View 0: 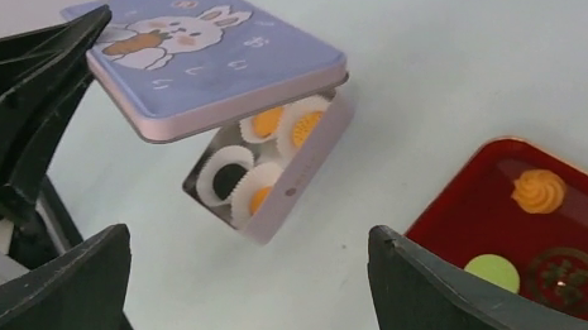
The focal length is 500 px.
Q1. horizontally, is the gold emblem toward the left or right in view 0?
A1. right

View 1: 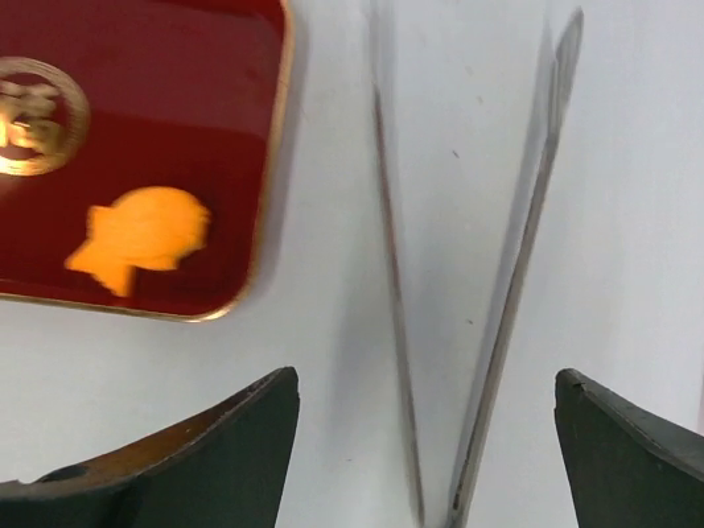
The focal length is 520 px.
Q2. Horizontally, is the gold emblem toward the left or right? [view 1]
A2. left

